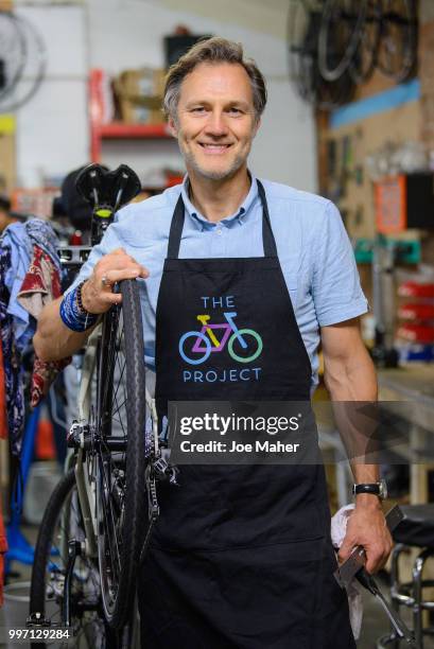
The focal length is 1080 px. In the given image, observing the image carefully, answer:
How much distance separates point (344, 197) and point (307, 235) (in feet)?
20.1

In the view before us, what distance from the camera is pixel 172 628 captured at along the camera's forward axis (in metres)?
2.17

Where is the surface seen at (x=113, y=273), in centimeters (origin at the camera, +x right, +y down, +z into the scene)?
(-18, -9, 192)

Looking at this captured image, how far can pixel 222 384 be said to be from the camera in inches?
82.7

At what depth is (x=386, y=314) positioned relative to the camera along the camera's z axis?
218 inches

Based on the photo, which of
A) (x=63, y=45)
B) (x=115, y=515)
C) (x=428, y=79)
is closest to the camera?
(x=115, y=515)

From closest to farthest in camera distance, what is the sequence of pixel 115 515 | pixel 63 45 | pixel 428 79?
pixel 115 515 → pixel 428 79 → pixel 63 45

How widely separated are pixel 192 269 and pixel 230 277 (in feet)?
0.25

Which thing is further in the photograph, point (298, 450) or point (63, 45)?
point (63, 45)

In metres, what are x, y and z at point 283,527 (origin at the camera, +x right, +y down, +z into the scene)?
(0.13, 0.40, 2.12)

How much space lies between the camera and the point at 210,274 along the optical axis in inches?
83.1

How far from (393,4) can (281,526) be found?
5.35 meters

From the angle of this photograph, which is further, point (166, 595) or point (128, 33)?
point (128, 33)

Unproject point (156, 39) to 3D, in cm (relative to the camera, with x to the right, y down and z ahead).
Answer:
(-50, -234, 888)

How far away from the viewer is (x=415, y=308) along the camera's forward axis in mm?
5680

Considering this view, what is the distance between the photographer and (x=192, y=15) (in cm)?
892

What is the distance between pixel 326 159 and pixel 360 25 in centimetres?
215

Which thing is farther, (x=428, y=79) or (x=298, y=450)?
(x=428, y=79)

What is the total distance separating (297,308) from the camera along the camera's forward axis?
2.14 metres

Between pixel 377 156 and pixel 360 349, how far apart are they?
14.7ft

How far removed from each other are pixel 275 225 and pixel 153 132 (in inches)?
252

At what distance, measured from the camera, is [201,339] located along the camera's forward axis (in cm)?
211

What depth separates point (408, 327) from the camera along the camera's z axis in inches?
224
